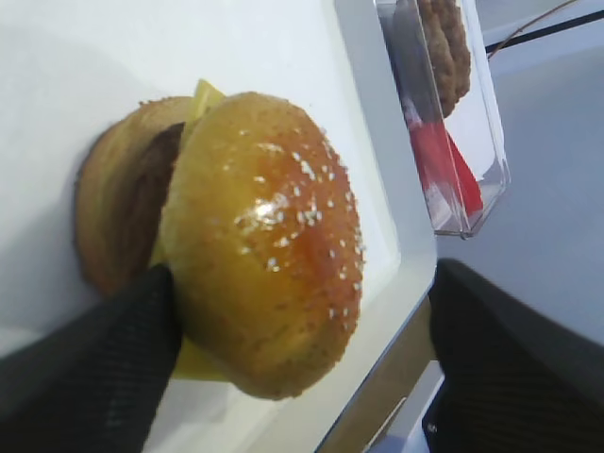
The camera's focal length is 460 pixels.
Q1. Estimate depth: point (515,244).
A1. Roughly 56.3 inches from the viewpoint.

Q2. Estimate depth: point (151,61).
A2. Roughly 7.3 inches from the viewpoint.

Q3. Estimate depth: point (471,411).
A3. Roughly 3.9 inches from the viewpoint.

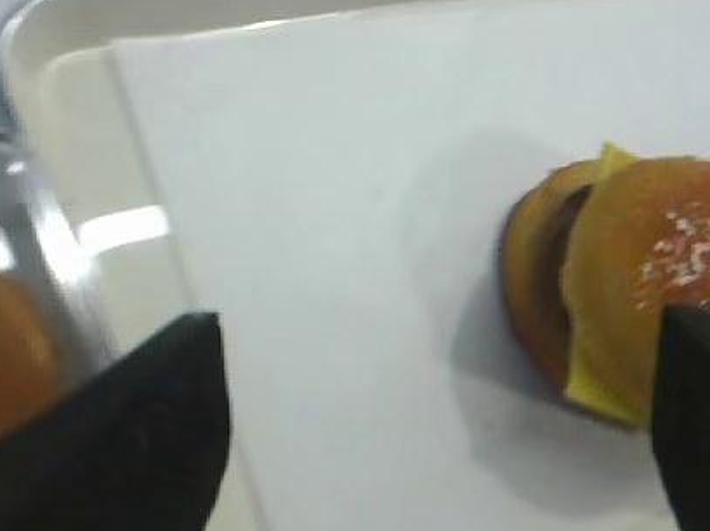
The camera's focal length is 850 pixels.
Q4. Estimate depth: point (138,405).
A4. Roughly 3.7 inches from the viewpoint.

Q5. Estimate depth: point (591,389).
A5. Roughly 10.1 inches from the viewpoint.

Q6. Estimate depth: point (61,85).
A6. Roughly 10.1 inches from the viewpoint.

